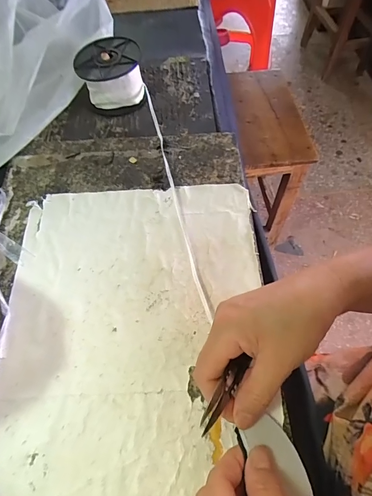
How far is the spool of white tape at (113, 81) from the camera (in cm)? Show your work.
Opposite edges: (112, 36), (111, 115)
Real size ≈ 11.2 cm
Apparent size = √((112 − 111)² + (115 − 36)²) = 79 px
Focal length ≈ 330 px
Depth = focal length × real size / apparent size = 330 × 11.2 / 79 = 46.8 cm
